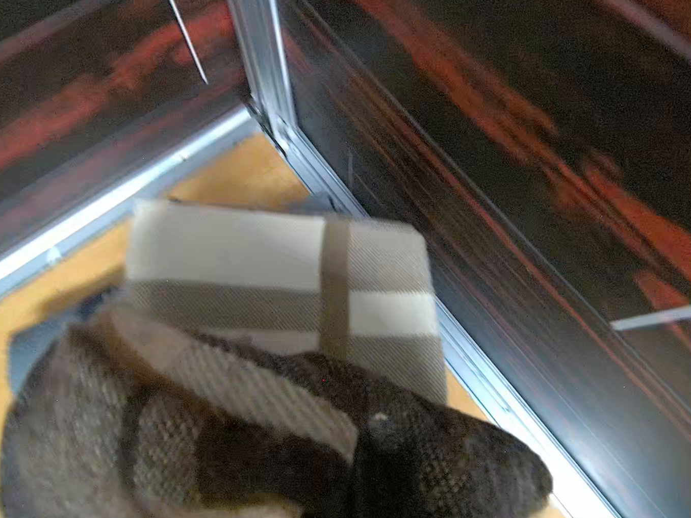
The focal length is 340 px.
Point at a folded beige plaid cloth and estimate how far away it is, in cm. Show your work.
Pixel: (280, 284)
Edge pixels: (131, 227), (437, 318)
Span in pixels = sqrt((437 - 131)^2 + (318 - 227)^2) = 319 px
Actual span ≈ 24.3 cm
Distance from the camera = focal length * actual span / span in pixels = 340 * 24.3 / 319 = 25.9 cm
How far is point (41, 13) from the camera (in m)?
0.236
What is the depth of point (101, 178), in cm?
37.1
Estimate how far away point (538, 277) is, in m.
0.208
